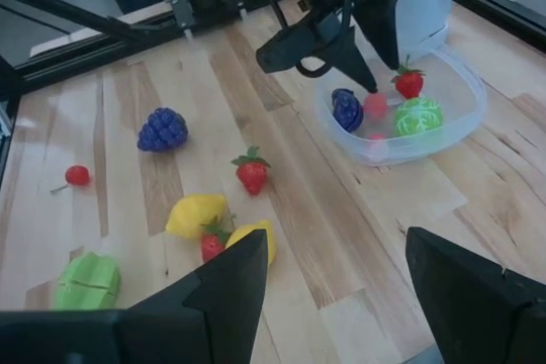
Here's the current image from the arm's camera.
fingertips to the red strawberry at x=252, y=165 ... 10.0 in.
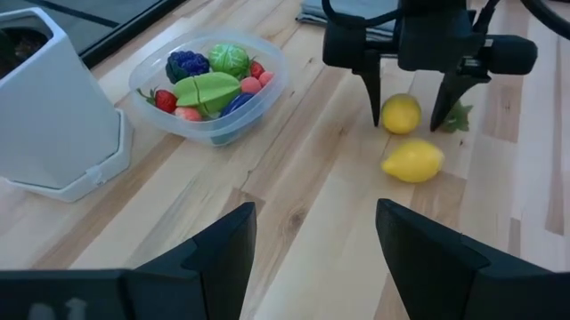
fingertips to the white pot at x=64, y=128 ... 10.2 in.
